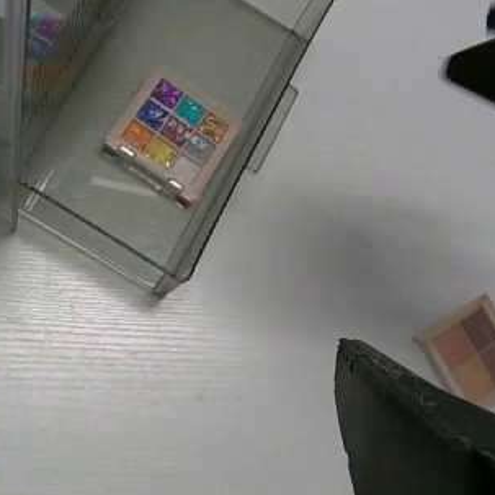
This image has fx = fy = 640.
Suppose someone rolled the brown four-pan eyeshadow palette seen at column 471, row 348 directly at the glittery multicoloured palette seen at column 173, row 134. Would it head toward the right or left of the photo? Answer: Left
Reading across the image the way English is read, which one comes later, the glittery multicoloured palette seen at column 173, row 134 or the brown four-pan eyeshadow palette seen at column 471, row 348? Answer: The brown four-pan eyeshadow palette
